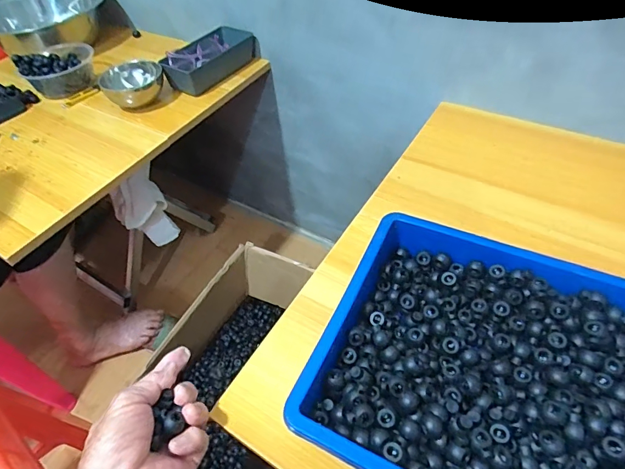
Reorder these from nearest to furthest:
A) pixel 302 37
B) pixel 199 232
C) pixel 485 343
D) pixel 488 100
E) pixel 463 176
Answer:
pixel 485 343 → pixel 463 176 → pixel 488 100 → pixel 302 37 → pixel 199 232

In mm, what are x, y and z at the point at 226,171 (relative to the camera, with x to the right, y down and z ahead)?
(-247, -180, 1153)

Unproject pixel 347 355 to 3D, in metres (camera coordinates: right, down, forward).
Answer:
(0.031, 0.111, 0.380)

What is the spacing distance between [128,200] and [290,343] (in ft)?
1.698

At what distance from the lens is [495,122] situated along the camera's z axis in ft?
2.138

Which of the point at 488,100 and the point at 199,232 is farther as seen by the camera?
the point at 199,232

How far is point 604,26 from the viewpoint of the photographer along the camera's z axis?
536 mm

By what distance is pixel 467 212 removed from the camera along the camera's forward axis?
0.537 metres

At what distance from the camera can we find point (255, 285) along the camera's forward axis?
0.947m

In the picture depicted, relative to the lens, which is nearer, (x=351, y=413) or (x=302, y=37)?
(x=351, y=413)

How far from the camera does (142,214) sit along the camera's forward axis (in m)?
0.791

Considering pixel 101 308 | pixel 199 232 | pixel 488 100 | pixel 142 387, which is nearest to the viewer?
pixel 142 387

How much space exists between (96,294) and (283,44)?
2.128 ft

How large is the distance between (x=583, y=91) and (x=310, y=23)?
1.433 ft

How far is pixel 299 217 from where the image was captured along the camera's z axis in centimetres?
115.6

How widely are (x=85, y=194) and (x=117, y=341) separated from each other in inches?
18.90

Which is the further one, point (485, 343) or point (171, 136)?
point (171, 136)

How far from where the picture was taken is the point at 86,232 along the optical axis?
3.656 feet

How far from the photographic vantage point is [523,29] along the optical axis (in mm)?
578

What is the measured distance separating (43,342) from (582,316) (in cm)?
108.3

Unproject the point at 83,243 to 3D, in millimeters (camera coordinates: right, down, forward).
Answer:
(-656, 26, 1132)

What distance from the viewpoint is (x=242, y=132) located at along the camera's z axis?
40.10 inches

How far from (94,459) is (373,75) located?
68.8cm
